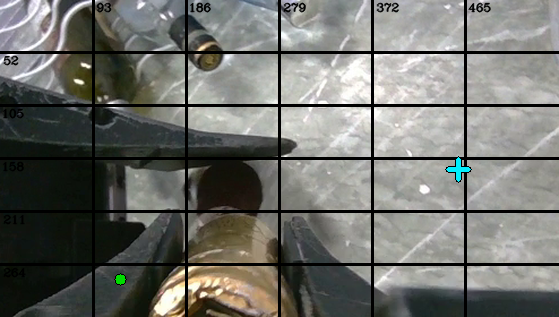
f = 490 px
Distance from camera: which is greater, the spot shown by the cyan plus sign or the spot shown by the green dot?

spot shown by the cyan plus sign

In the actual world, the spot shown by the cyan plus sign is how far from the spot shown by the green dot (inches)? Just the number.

11.9

